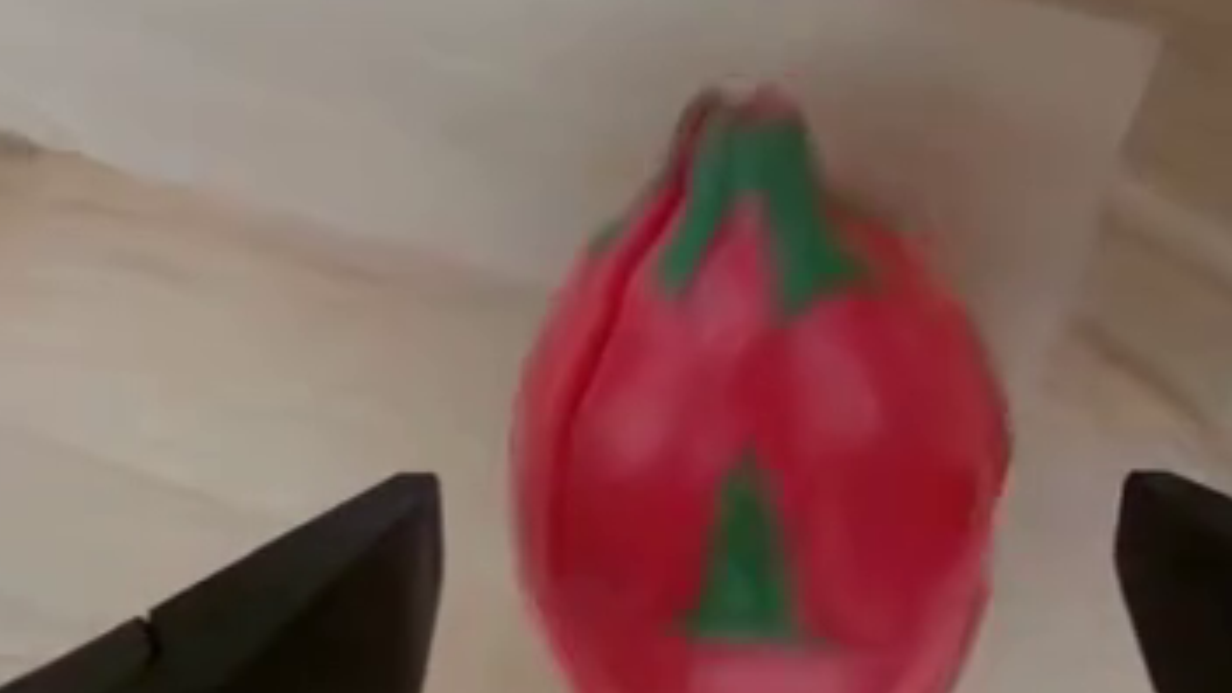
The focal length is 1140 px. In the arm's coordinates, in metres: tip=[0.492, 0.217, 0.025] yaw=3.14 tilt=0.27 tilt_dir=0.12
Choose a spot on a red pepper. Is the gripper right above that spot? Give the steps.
Red pepper: at (757, 418)
Where the gripper would land: (798, 518)
Offset right in the picture ≈ -0.003 m
Offset up in the picture ≈ 0.013 m
Picture right, in the arm's axes = (cos(yaw), sin(yaw)) = (cos(3.14), sin(3.14)) = (-1.000, 0.002)
Picture up, in the arm's axes = (-sin(yaw), cos(yaw)) = (-0.002, -1.000)
Move = offset right × picture right + offset up × picture up = -0.003 × (-1.000, 0.002) + 0.013 × (-0.002, -1.000) = (0.003, -0.013) m
Target = tip + move = (0.492, 0.217) + (0.003, -0.013) = (0.495, 0.204) m
Length of the move = √(0.003² + (-0.013)²) = 0.013 m
Lined up (within 0.02 m)? 0.013 < 0.02, so yes
